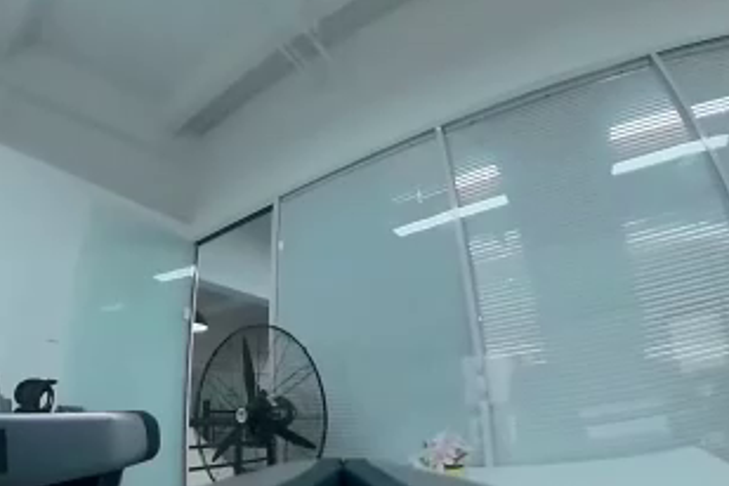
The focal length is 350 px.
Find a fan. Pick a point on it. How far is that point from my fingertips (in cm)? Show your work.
Where the fingertips would meet: at (317, 458), depth ≈ 10.7 cm
Fan: at (263, 404), depth ≈ 145.0 cm
Forward = object depth - fingertip depth = 145.0 - 10.7 = 134.3 cm
Right of the fingertips ≈ -31.9 cm
Down from the fingertips ≈ 42.9 cm
Total distance = √(forward² + right² + down²) = √(134.3² + (-31.9)² + 42.9²) = 144.5 cm
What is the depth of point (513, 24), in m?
1.524
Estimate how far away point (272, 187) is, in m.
2.267
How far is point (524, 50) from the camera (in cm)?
146.3
